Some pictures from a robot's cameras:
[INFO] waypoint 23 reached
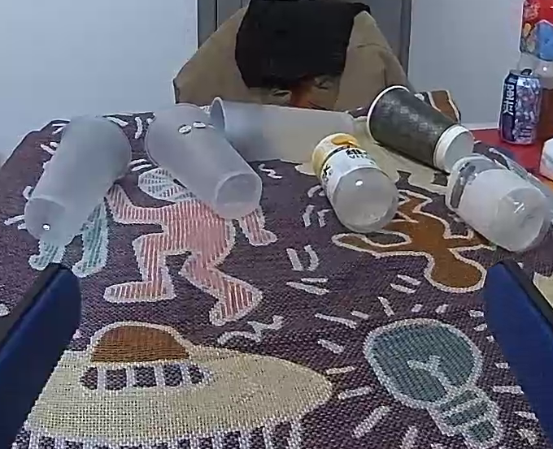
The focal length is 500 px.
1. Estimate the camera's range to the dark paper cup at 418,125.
Around 24.9 inches
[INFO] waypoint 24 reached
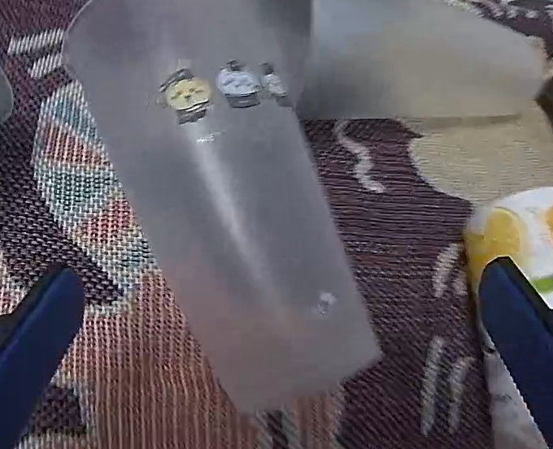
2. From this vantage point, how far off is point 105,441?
Around 6.7 inches
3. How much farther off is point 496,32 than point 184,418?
Around 3.4 inches
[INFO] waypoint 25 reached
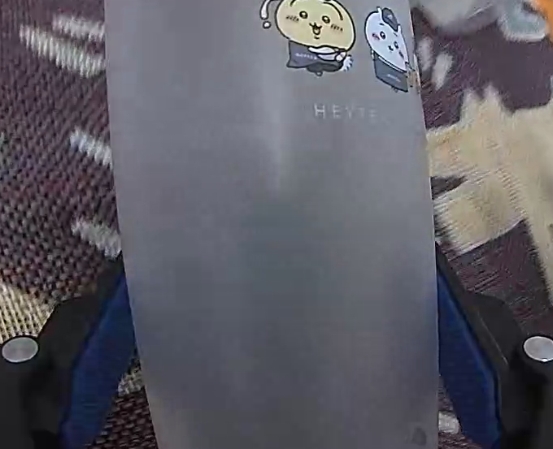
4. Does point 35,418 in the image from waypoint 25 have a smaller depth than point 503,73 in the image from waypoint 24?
Yes
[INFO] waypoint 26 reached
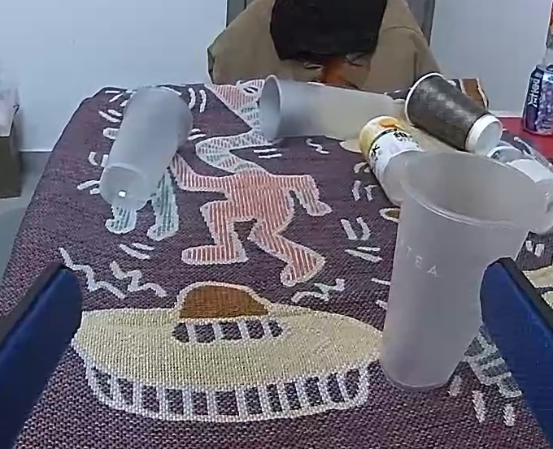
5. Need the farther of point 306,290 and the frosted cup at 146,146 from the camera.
The frosted cup at 146,146
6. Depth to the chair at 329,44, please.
Around 47.4 inches
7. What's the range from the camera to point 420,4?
Around 77.3 inches
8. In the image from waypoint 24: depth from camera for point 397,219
Around 10.0 inches
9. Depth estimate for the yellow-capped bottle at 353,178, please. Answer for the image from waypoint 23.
Around 18.8 inches
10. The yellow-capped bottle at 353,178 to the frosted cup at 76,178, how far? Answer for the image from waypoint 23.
Around 10.8 inches
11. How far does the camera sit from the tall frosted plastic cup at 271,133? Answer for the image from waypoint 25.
Around 3.3 inches
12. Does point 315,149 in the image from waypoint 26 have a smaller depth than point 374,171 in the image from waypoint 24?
No
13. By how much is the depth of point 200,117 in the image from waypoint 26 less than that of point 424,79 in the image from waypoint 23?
49.2 inches
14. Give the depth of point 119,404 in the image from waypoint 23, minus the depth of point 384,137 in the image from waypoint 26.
-10.9 inches
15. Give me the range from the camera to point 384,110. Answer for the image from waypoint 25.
Around 3.6 inches
